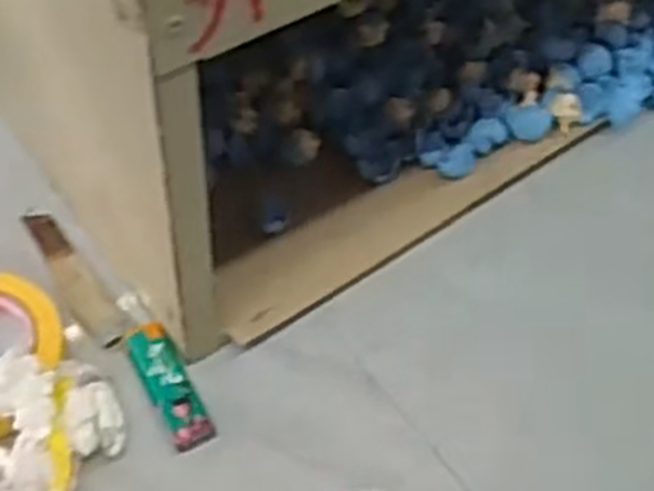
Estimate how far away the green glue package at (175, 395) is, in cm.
55.0
